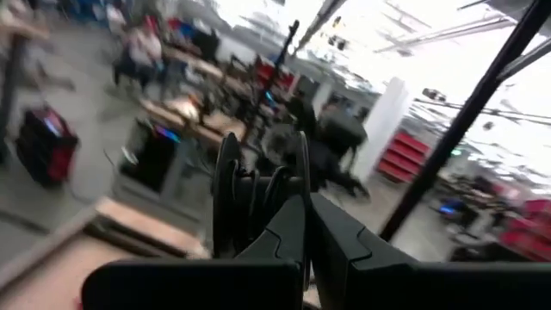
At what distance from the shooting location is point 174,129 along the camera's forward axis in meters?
2.16

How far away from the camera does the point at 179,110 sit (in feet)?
7.70

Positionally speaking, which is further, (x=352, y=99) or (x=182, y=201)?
(x=352, y=99)

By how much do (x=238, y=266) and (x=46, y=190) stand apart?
2.44 meters

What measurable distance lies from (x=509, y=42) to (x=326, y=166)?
60.4 cm

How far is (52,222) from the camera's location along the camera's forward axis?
65.87 inches

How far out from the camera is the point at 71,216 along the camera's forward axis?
1785 millimetres

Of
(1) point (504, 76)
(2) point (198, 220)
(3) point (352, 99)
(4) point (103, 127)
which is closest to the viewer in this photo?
(1) point (504, 76)

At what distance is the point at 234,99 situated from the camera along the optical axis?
3214 mm

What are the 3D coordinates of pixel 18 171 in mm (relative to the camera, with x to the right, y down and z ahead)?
(-1803, 101, 1921)

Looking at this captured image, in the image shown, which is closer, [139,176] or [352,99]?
[139,176]

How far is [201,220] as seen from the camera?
7.878 feet

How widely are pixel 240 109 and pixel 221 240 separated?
322.7 cm

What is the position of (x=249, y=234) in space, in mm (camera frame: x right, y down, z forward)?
(-12, 33, 120)

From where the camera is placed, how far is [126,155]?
7.993ft

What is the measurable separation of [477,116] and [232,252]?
72.5cm

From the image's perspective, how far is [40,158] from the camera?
6.149 ft

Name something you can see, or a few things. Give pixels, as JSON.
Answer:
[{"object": "reel", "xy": [288, 184]}]
